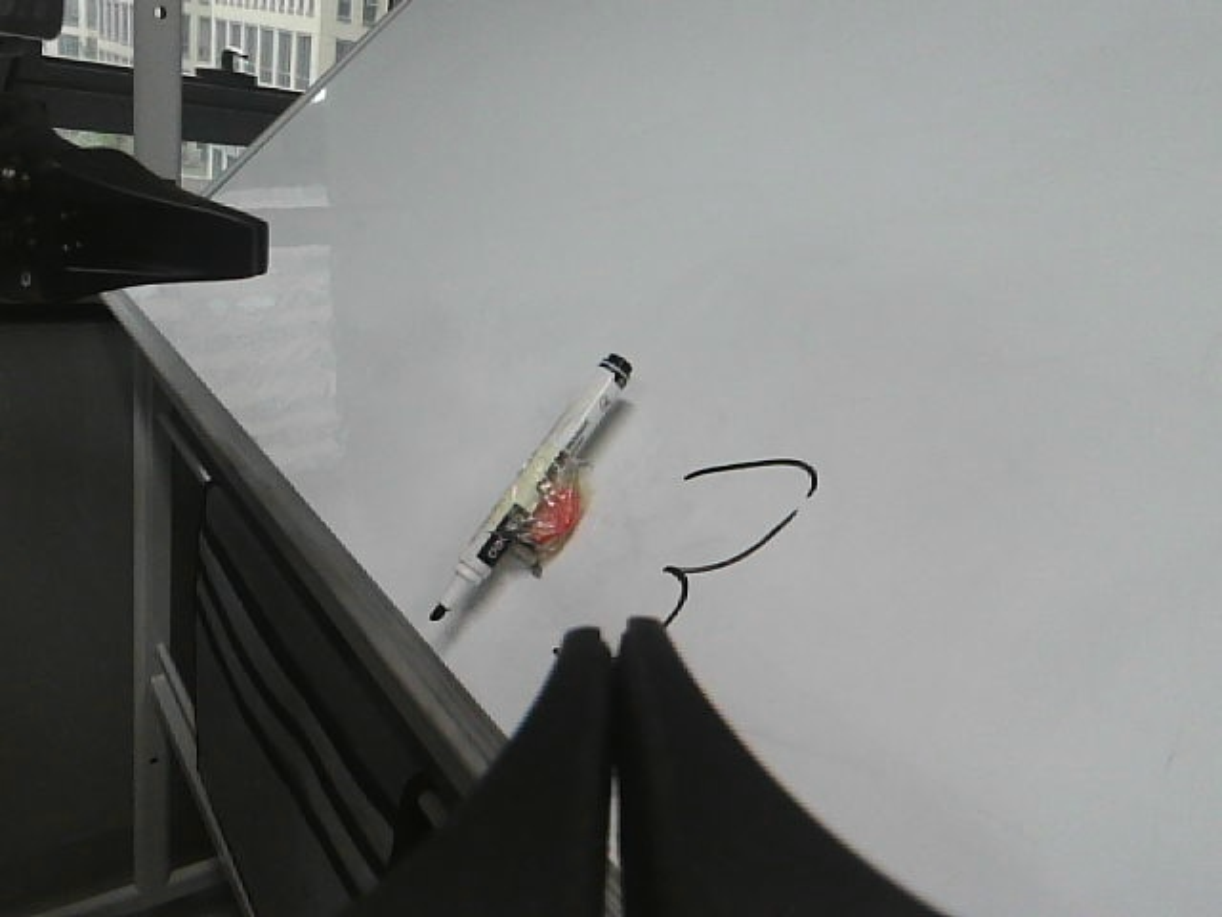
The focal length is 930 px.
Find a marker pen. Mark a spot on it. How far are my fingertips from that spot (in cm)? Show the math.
Where the fingertips would meet: pixel (624, 692), depth: about 11.7 cm
Marker pen: pixel (579, 421), depth: about 41.1 cm
Ahead = object depth - fingertip depth = 41.1 - 11.7 = 29.4 cm
Right of the fingertips: about -1.8 cm
Down from the fingertips: about -4.0 cm
Straight-line distance = sqrt(ahead^2 + right^2 + down^2) = sqrt(29.4^2 + (-1.8)^2 + (-4.0)^2) = 29.7 cm
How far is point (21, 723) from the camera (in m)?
1.056
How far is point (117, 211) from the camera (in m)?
0.330
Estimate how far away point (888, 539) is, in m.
0.328
